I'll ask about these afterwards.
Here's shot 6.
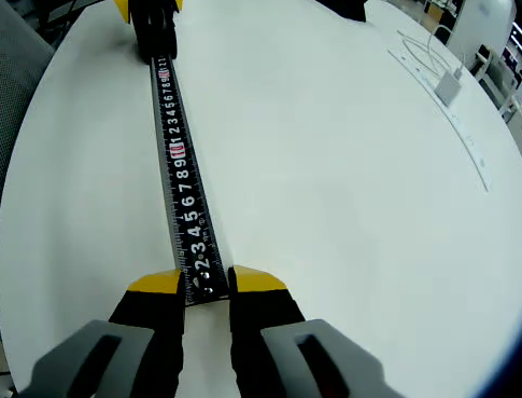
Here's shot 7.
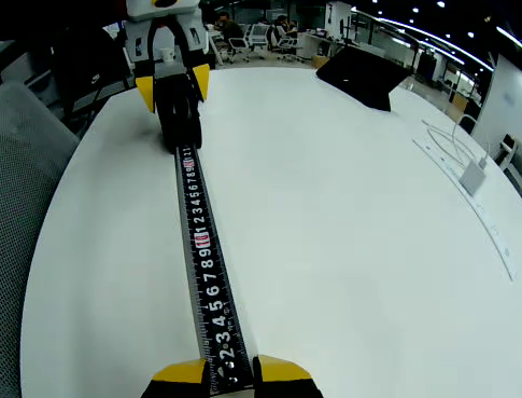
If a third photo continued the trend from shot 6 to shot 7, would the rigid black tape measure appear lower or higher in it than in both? lower
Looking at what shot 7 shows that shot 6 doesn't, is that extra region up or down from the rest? up
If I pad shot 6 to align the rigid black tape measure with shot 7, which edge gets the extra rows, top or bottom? top
